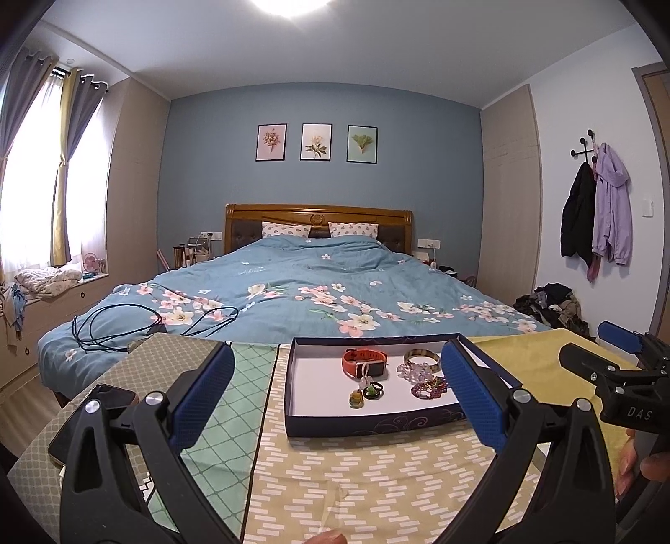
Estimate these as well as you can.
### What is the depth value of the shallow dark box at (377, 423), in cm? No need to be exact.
23

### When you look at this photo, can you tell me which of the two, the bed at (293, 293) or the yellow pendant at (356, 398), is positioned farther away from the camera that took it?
bed

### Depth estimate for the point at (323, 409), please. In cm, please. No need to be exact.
27

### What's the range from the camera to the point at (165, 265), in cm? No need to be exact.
241

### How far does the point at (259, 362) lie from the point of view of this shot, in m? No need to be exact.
0.37

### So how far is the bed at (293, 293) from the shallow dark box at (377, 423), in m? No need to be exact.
0.66

